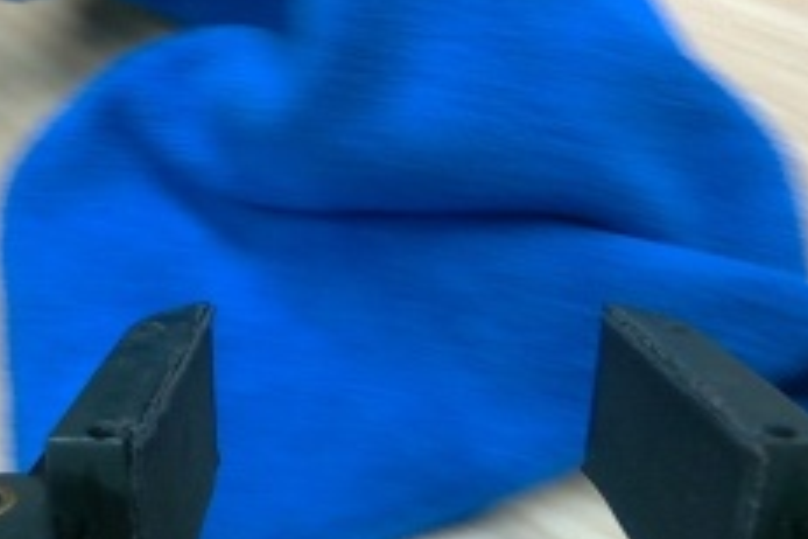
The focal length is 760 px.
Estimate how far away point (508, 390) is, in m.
0.137
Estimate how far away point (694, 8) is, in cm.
22.0
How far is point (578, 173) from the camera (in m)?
0.149
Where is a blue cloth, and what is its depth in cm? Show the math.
Pixel: (421, 155)
Endpoints: (3, 279), (710, 77)
Span in the image = √((710 - 3)² + (279 - 77)²) = 735 px
True span ≈ 15.3 cm
Distance from the camera = focal length · true span / span in the image = 760 · 15.3 / 735 = 15.8 cm
